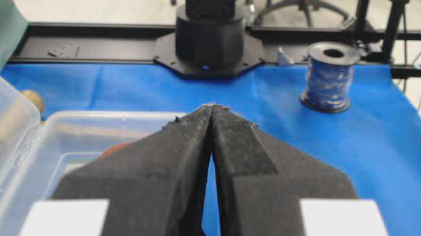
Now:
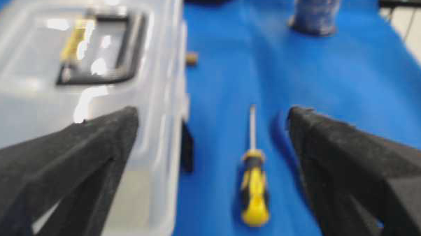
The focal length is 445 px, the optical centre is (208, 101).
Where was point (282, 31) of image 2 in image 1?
[294, 108]
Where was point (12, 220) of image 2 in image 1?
on the gripper
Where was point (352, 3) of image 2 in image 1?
[364, 75]
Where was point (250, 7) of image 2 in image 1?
[261, 82]
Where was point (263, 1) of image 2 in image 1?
[274, 75]
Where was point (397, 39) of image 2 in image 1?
[412, 112]
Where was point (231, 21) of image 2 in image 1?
[242, 98]
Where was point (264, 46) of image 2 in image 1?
[276, 125]
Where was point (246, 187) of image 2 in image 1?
out of view
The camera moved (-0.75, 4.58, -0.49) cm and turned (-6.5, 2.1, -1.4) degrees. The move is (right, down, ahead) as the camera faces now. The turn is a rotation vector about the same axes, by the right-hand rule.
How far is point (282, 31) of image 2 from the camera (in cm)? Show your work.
Same point in image 1: (294, 108)
Lens distortion: small
Corrected for the turn = (294, 108) rotated by (6.5, -2.1, 1.4) degrees = (278, 59)
Shift in y = 59 - 31 = 28 px
Pixels from centre = 59 - 101 = -42 px
Depth = (focal length * move down - pixels from centre * move ahead) / shift = (445 * 4.58 - (-42) * (-0.49)) / 28 = (2038.1 - 20.58) / 28 = 2017.52 / 28 = 72.1 cm
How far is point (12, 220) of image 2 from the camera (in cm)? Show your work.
Same point in image 1: it moves with the camera, so can't triangulate
Depth by eye ≈ 8.9 cm
